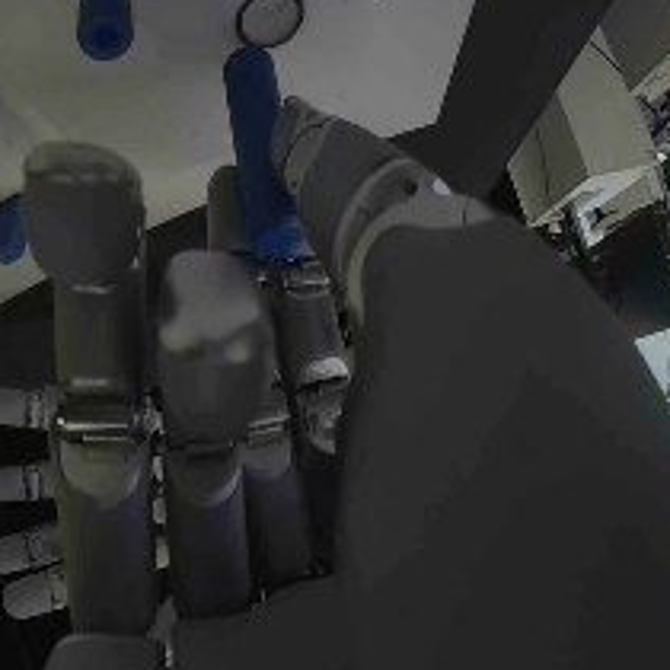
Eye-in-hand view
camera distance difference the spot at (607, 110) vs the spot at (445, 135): 1035 mm
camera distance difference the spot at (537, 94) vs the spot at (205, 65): 107 mm
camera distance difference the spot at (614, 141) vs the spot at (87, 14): 1208 mm
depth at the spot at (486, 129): 263 mm
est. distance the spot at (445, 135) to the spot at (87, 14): 221 mm
